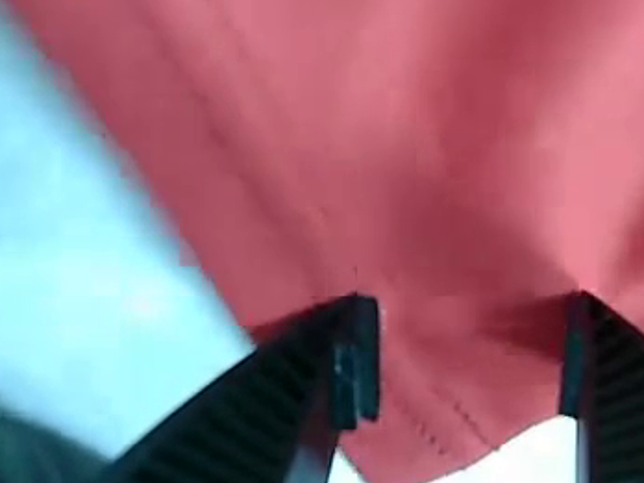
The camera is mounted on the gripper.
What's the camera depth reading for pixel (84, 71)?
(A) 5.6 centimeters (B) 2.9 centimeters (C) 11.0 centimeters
(C) 11.0 centimeters
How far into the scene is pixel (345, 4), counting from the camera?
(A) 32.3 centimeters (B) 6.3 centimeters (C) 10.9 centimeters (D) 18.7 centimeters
(C) 10.9 centimeters
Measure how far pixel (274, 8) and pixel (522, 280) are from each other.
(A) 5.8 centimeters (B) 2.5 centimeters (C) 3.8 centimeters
(A) 5.8 centimeters
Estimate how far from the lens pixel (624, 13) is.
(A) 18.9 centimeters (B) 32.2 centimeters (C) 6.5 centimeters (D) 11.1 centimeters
(D) 11.1 centimeters
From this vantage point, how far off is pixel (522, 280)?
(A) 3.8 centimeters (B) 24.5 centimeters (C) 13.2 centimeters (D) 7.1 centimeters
(C) 13.2 centimeters
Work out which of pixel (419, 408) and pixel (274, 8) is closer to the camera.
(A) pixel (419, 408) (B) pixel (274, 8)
(B) pixel (274, 8)
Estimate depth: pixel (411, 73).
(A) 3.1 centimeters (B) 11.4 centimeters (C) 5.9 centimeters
(B) 11.4 centimeters
